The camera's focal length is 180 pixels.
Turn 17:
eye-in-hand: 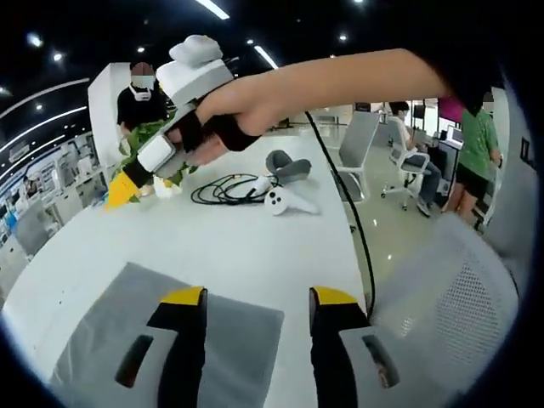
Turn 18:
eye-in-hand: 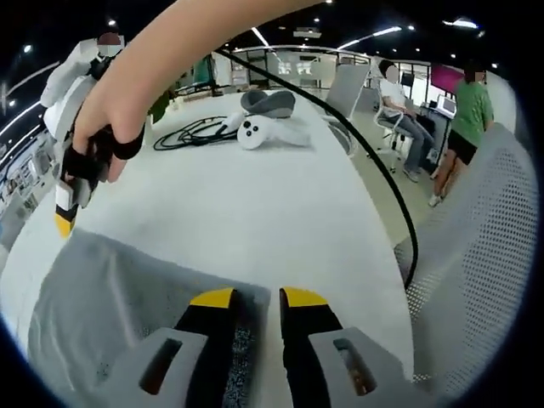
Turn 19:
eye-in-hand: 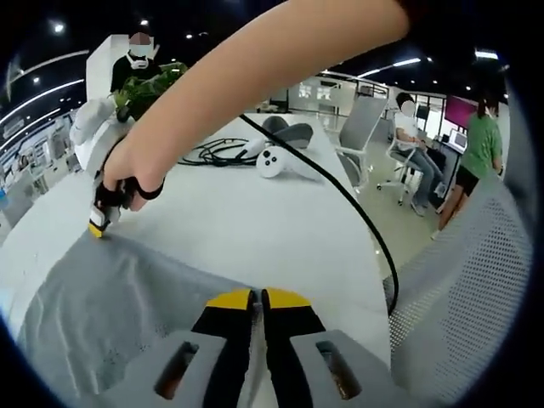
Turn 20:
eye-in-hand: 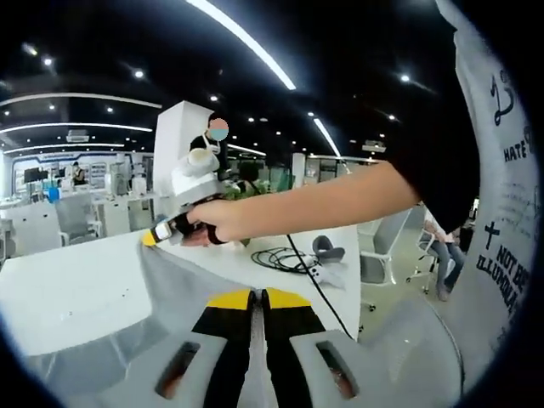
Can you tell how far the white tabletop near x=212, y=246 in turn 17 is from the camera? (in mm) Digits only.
346
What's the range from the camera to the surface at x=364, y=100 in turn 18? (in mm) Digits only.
4189
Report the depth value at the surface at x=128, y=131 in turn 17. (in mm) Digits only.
1067
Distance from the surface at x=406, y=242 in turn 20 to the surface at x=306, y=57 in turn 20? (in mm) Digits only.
4255
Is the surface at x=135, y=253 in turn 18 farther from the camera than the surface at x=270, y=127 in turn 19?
No
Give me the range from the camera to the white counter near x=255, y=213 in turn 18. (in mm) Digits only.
193
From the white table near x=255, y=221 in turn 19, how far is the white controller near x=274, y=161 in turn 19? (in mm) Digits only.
150
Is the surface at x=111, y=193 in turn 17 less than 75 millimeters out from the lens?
No
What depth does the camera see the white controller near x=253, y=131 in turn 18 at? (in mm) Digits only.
304
